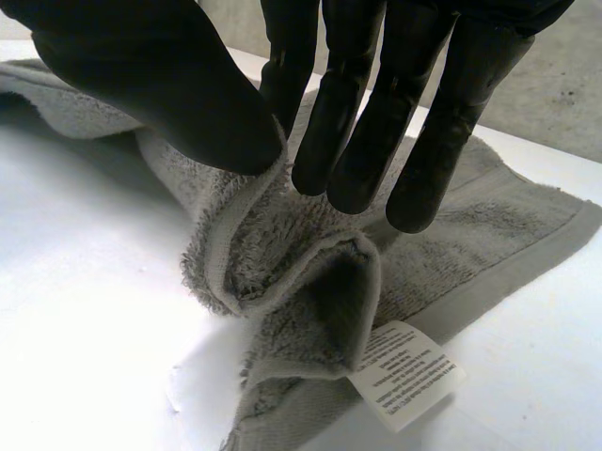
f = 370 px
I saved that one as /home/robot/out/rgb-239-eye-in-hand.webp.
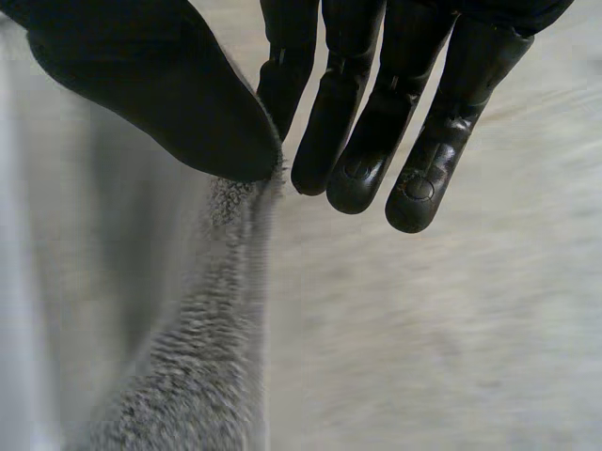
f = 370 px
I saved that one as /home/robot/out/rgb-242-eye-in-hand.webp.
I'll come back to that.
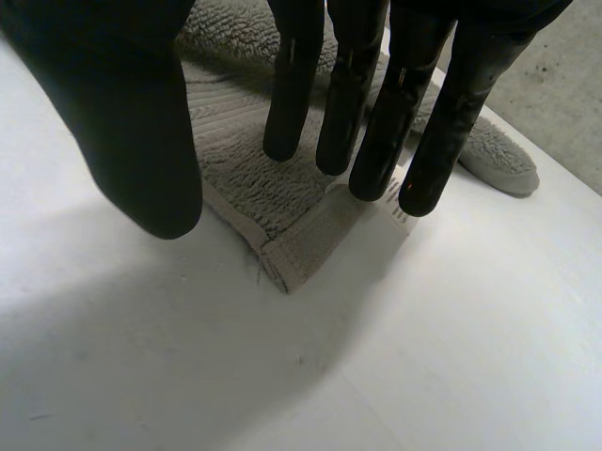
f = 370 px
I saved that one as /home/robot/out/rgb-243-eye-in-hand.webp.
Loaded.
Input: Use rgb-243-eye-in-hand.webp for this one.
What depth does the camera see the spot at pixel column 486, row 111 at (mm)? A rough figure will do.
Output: 529 mm
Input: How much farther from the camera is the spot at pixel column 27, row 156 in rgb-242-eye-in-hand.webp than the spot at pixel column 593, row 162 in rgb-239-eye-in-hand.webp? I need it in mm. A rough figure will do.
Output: 136 mm
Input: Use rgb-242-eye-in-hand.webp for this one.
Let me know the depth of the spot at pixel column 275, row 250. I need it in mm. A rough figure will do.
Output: 583 mm
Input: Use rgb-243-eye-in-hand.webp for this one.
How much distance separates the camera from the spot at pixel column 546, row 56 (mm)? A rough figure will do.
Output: 493 mm
